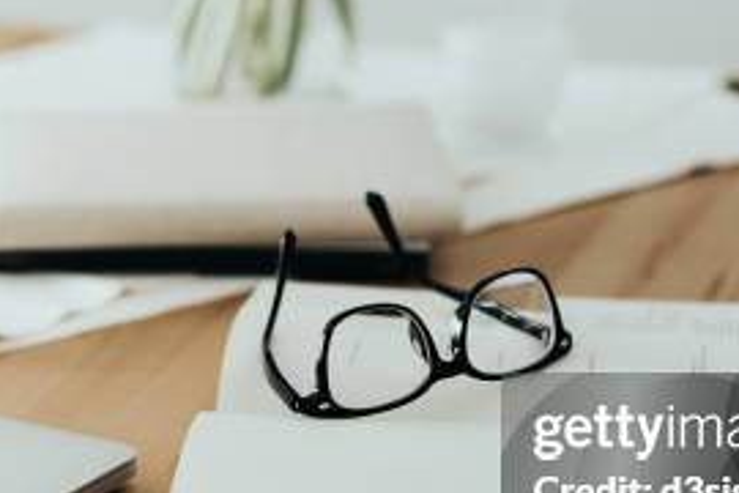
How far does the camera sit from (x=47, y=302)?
1.16 m

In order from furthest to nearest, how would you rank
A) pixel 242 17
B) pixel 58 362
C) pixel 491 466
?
pixel 242 17
pixel 58 362
pixel 491 466

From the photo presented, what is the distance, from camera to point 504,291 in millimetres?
1072

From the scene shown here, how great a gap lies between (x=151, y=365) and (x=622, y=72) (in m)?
0.63

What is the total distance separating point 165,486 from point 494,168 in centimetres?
52

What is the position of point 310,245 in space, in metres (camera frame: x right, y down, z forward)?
(-0.03, 0.00, 1.20)

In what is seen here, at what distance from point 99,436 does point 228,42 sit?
49 centimetres

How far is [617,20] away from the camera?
2.17m

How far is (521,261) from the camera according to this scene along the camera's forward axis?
124 cm

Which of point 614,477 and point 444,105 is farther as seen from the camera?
point 444,105

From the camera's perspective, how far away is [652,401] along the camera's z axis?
0.97 metres

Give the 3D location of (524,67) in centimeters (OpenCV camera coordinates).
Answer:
(10, -12, 144)

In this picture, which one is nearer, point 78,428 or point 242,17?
point 78,428

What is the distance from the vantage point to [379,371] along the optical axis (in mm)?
992

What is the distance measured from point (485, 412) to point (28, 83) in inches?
27.1

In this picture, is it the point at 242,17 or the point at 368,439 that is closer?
the point at 368,439

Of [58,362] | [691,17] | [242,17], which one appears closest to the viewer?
[58,362]

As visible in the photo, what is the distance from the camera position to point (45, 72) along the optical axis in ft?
5.20

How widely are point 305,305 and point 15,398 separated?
15cm

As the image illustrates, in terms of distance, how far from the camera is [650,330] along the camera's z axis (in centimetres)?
106

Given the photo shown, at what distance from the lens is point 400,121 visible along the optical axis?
4.32 feet

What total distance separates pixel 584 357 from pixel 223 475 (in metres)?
0.21

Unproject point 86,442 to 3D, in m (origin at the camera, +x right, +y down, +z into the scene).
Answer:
(-0.12, 0.08, 0.95)
